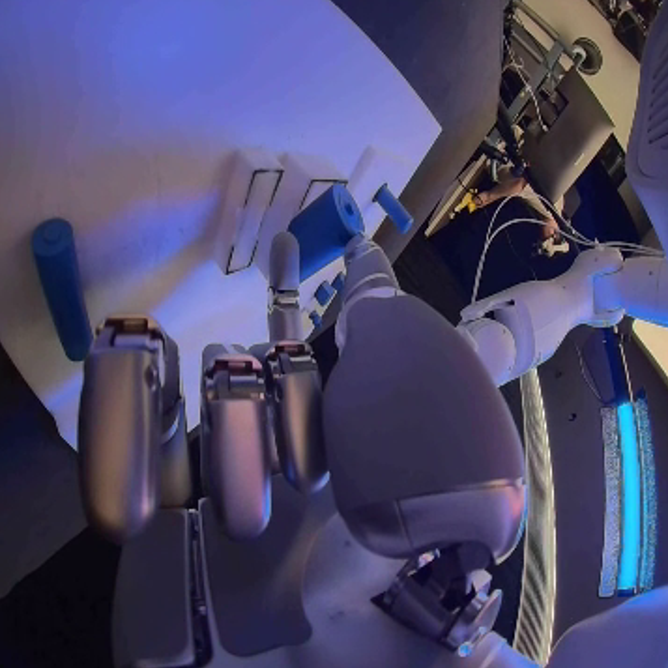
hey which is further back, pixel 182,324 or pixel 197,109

pixel 182,324

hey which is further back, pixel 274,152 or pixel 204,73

pixel 274,152

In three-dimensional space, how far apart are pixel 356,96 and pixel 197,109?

Around 9.3cm.

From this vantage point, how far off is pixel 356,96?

11.7cm from the camera.

